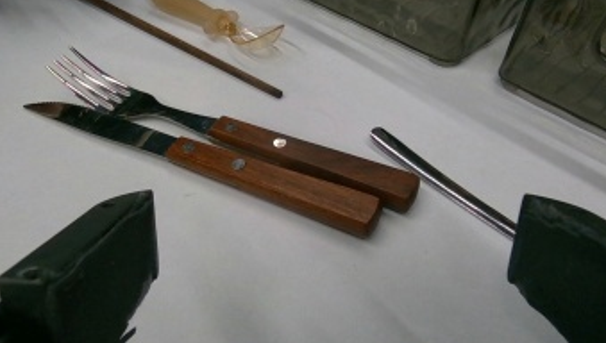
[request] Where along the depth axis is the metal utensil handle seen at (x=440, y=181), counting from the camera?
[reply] 16.4 centimeters
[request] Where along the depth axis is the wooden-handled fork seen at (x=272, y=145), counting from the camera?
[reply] 17.1 centimeters
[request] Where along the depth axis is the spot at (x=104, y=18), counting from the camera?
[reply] 28.1 centimeters
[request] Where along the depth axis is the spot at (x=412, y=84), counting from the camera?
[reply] 20.9 centimeters
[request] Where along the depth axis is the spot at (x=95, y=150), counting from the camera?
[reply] 19.0 centimeters
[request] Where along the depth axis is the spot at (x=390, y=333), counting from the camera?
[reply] 12.6 centimeters
